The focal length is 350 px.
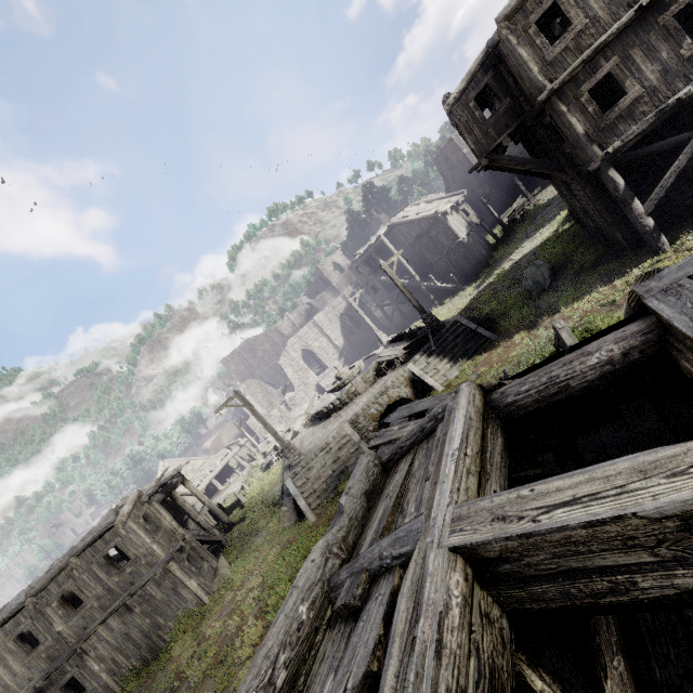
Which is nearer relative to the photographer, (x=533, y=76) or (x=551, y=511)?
(x=551, y=511)

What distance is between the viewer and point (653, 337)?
3725 mm

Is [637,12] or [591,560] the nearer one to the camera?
[591,560]

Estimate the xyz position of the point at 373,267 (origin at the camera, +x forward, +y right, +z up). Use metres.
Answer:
(41.78, 3.20, 9.47)

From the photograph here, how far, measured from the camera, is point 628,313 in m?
4.88

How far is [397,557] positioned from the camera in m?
3.26

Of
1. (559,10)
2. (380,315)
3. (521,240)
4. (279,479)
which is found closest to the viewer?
(559,10)

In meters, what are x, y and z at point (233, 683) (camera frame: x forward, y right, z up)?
(9.52, -3.11, -9.27)

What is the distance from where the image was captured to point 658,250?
1181cm

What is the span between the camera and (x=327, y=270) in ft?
225

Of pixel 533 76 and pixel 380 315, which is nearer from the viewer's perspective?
pixel 533 76

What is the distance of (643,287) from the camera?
12.4 ft

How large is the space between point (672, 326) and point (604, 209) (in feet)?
45.6

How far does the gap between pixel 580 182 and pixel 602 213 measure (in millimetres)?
1529

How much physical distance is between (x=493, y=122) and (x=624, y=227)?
6.68 m

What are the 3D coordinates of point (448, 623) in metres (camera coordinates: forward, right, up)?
(2.26, 0.67, -1.81)

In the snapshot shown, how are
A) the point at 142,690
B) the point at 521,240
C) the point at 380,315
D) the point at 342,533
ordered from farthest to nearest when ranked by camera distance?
the point at 380,315 > the point at 521,240 > the point at 142,690 > the point at 342,533

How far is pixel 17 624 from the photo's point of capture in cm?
1413

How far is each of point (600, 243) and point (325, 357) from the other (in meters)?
31.0

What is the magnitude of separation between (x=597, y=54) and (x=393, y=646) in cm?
1580

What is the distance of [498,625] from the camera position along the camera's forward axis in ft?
8.30

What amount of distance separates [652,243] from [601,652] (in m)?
13.0

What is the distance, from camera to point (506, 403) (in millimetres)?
4660
